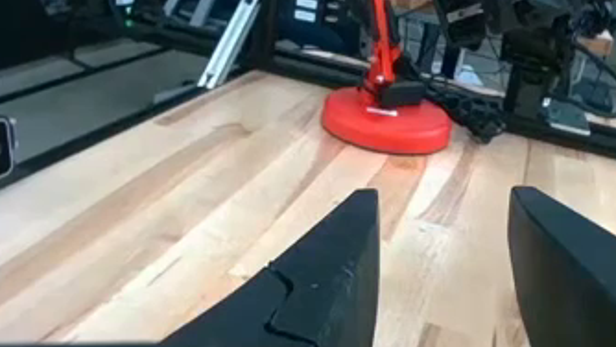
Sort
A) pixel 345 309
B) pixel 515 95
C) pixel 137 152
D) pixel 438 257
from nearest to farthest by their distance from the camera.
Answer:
pixel 345 309 < pixel 438 257 < pixel 137 152 < pixel 515 95

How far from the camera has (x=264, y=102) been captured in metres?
0.711

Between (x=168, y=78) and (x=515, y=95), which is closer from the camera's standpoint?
(x=515, y=95)

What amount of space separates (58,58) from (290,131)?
2.869 m

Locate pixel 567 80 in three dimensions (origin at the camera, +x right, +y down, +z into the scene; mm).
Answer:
(331, -118, 722)

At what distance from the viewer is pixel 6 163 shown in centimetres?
46.5

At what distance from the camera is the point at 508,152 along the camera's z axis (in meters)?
0.665

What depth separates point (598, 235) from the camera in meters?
0.081

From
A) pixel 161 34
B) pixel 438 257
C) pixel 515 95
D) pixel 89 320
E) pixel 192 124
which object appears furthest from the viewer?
pixel 161 34

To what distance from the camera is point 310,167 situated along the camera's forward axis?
1.871 ft

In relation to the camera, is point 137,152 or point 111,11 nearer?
point 137,152

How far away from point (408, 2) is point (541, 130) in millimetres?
1056

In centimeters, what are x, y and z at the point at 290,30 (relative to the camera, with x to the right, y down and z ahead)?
(-2.2, -19.9, 83.3)

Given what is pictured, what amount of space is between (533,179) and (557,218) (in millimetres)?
553

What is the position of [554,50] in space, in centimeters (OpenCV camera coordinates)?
(29.1, -14.5, 66.8)

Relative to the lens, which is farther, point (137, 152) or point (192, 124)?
point (192, 124)

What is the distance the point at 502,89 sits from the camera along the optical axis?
79.8cm

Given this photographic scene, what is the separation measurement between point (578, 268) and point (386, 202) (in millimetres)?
450

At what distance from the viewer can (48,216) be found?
449mm

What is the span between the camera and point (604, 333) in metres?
0.068

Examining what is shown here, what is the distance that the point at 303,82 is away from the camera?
0.797m

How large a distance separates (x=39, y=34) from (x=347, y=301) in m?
3.307

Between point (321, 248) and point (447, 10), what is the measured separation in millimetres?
560
